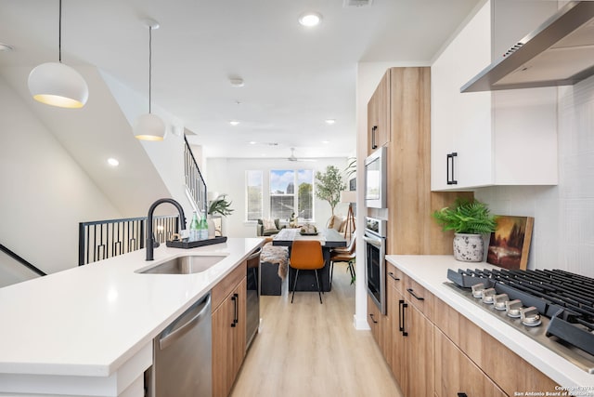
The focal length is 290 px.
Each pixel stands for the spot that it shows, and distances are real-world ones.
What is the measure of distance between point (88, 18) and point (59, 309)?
2314 millimetres

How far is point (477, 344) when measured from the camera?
103 centimetres

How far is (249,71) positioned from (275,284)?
9.32 ft

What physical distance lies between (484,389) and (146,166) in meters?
4.57

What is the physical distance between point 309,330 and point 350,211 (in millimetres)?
2779

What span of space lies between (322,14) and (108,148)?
3.51 metres

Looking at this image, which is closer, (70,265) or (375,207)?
(375,207)

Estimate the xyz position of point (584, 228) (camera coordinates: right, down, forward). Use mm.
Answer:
(1281, 132, 1303)

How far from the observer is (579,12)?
795 millimetres

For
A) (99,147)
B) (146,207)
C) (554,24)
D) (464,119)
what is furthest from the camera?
(146,207)

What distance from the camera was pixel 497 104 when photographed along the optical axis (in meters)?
1.44

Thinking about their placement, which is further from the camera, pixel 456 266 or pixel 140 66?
pixel 140 66

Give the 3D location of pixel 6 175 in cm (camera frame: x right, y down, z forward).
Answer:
(-348, -28, 350)

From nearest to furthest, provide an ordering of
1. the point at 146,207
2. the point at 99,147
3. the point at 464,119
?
1. the point at 464,119
2. the point at 99,147
3. the point at 146,207

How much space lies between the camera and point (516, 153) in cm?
144

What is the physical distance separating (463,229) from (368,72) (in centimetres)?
191

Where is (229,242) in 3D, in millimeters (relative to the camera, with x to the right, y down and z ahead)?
(-628, 407, 2727)

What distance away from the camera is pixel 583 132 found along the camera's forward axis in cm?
131

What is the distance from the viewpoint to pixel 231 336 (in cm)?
185

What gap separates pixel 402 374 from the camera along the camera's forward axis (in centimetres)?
182

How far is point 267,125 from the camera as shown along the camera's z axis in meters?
5.54

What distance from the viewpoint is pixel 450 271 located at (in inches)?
54.5
